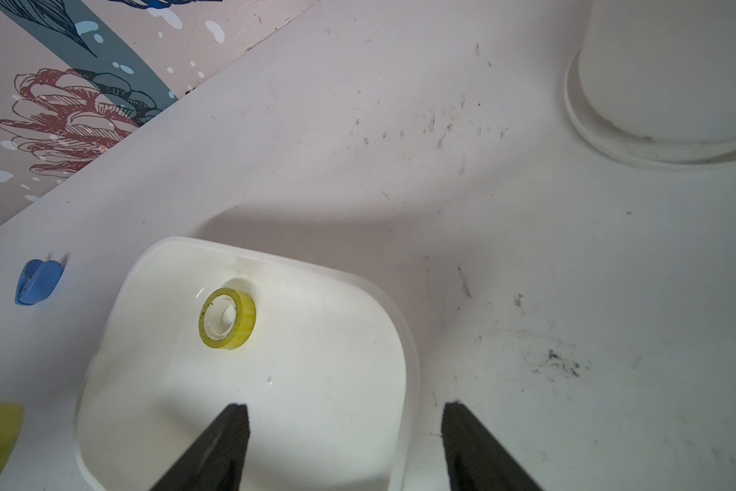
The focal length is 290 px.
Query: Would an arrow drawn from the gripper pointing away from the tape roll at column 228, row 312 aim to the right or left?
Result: Right.
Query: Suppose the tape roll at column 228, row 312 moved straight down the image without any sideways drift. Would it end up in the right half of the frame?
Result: No.
